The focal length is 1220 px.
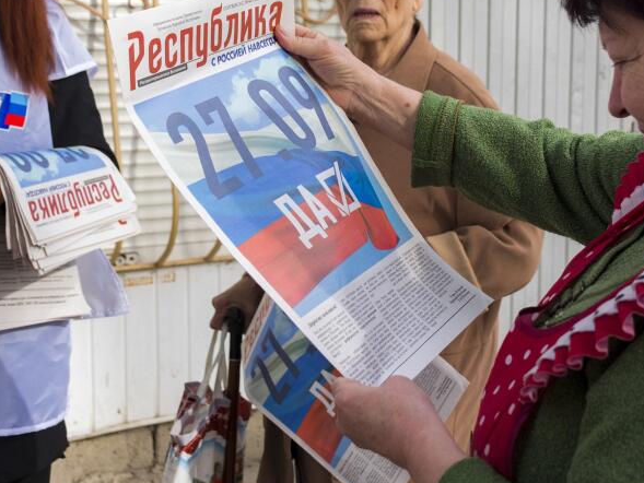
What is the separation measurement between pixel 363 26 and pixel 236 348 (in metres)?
0.72

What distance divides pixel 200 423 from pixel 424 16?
2.54 metres

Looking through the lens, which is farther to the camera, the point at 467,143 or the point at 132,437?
the point at 132,437

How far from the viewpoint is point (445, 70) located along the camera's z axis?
2.51 meters

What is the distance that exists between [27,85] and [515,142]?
105 cm

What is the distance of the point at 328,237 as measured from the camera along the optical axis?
1699mm

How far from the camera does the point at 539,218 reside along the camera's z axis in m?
1.79

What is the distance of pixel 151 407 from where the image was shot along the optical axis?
427 centimetres

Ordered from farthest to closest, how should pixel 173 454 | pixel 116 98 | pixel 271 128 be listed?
pixel 116 98, pixel 173 454, pixel 271 128

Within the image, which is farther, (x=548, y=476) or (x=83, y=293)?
(x=83, y=293)

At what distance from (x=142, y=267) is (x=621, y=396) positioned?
321 centimetres

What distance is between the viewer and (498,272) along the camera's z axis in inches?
91.7

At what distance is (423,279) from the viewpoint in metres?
1.77

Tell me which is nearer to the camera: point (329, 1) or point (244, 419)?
point (244, 419)

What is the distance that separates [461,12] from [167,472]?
275 cm

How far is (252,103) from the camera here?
175 centimetres

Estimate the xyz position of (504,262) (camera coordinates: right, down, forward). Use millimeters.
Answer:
(352, 41, 2341)

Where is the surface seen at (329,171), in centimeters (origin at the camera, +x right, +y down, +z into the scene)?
(1, -10, 178)

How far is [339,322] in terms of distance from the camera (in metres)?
1.60

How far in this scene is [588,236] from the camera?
1.74m

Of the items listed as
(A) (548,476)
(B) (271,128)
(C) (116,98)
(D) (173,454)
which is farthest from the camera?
(C) (116,98)

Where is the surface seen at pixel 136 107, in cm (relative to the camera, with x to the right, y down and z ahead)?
(-25, -18, 161)

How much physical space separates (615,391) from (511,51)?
3.91 metres
